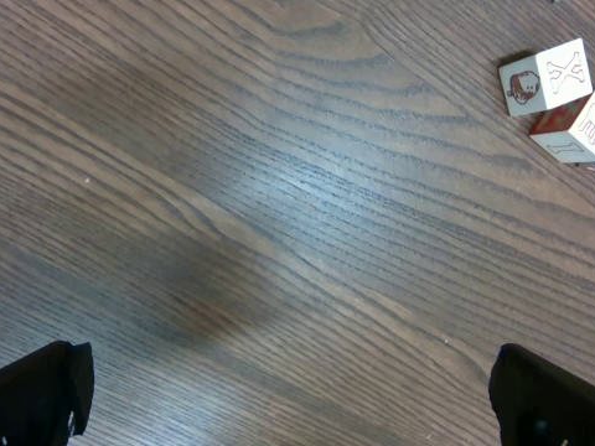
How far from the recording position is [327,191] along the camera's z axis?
0.233 meters

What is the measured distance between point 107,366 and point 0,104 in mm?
146

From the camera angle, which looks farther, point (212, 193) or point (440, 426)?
point (440, 426)

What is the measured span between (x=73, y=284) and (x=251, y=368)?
10.9 cm

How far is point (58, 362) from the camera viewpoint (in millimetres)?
82

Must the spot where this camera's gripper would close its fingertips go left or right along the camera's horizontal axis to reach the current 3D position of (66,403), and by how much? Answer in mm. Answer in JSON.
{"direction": "left", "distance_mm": 45}

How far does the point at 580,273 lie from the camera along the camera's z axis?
27.9 cm

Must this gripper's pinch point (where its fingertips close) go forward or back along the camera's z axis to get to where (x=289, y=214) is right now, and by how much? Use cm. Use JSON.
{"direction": "forward", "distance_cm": 13.4}

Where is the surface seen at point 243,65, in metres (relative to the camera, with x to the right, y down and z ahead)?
(-0.029, -0.085, 0.215)

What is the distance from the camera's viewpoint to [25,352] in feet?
0.670

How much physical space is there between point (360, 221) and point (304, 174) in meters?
0.044

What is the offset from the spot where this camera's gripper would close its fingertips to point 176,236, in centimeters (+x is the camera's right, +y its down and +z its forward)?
(-6.0, -2.7, 12.1)

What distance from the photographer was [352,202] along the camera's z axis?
0.237 meters

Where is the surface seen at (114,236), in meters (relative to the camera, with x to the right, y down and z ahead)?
(-0.097, 0.007, 0.208)

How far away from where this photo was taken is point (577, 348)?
28.6 cm

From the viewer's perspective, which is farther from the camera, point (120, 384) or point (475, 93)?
point (475, 93)

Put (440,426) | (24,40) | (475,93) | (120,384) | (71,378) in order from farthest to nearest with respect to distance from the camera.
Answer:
(440,426) > (475,93) > (120,384) > (24,40) > (71,378)

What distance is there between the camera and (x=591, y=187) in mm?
273

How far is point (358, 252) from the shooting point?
24.1 cm

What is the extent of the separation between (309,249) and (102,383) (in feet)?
0.449

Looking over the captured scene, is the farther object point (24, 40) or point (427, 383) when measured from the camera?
point (427, 383)

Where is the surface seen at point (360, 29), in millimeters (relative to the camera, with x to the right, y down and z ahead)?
(35, -109, 227)

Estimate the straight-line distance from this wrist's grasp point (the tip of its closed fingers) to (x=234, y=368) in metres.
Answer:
0.149

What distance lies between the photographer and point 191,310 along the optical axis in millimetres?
222

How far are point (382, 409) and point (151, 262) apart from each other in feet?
0.557

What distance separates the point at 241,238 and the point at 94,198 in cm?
8.0

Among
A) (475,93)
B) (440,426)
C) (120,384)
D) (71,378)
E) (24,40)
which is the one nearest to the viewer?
(71,378)
